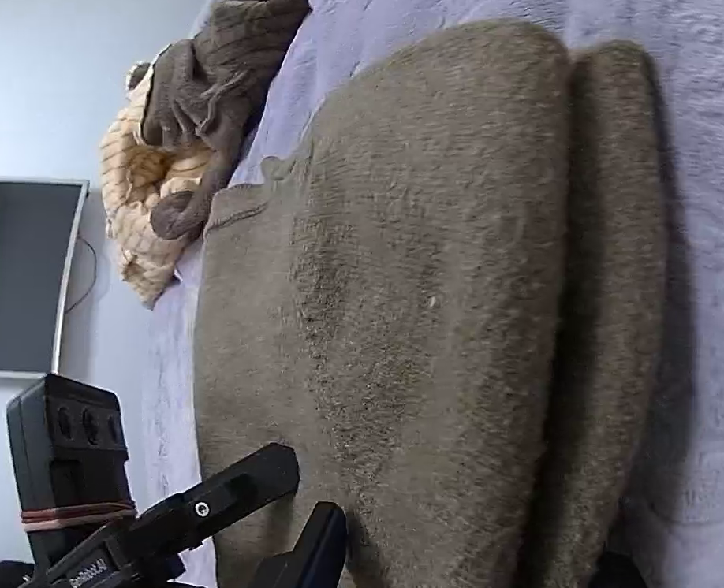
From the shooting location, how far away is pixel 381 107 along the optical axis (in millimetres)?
119

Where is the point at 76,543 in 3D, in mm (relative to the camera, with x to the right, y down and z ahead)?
(-127, 95, 162)

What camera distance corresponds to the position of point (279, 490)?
158 mm

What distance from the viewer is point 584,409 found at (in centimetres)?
7.6

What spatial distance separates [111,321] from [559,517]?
182.8 cm

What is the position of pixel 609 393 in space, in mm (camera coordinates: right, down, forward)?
(42, 16, 74)

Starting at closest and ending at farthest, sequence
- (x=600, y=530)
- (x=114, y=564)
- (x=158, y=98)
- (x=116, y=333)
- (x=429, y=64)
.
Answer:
(x=600, y=530), (x=429, y=64), (x=114, y=564), (x=158, y=98), (x=116, y=333)

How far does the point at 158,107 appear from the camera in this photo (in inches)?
19.57

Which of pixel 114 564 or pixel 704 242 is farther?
pixel 114 564

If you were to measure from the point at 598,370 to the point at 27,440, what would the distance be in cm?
21.6

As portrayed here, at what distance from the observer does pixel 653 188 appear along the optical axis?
0.255 feet

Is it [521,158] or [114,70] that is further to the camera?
[114,70]

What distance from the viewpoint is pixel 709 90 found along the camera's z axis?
0.076 meters

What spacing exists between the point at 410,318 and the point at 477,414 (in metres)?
0.027

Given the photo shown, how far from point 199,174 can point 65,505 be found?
1.462ft

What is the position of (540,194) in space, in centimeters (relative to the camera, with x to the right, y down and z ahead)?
(3.0, -1.8, 8.1)

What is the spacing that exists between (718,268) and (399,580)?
0.298 feet

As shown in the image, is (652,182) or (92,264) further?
(92,264)

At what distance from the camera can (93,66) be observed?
1.858 metres

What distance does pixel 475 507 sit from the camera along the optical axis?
7.8cm

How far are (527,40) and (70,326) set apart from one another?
1.844m

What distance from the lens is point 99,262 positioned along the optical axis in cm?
166.5

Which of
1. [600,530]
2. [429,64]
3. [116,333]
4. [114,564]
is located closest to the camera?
[600,530]
